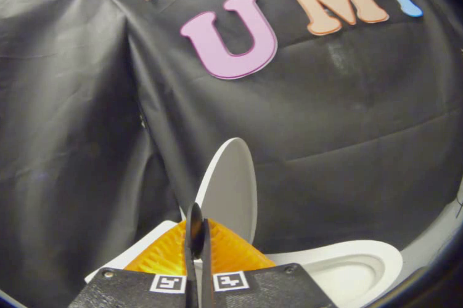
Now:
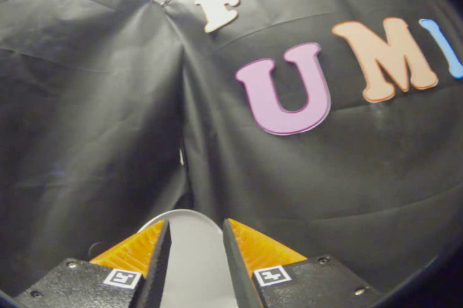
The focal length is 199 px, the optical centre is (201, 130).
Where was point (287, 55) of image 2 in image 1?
[227, 5]
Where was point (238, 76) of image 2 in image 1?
[182, 32]
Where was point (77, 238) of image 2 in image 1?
[59, 221]
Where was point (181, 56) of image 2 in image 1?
[125, 26]
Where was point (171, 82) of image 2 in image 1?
[118, 51]
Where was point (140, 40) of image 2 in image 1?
[83, 20]
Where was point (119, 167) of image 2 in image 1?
[80, 139]
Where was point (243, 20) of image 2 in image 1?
out of view
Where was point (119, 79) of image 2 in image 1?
[66, 57]
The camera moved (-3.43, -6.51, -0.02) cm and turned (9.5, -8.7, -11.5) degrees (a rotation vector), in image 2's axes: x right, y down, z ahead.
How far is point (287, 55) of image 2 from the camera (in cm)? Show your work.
Same point in image 1: (227, 5)
Lens distortion: too large to triangulate
Depth ≈ 58.9 cm
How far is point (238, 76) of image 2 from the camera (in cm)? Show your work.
Same point in image 1: (182, 32)
Lens distortion: too large to triangulate
Depth ≈ 69.9 cm
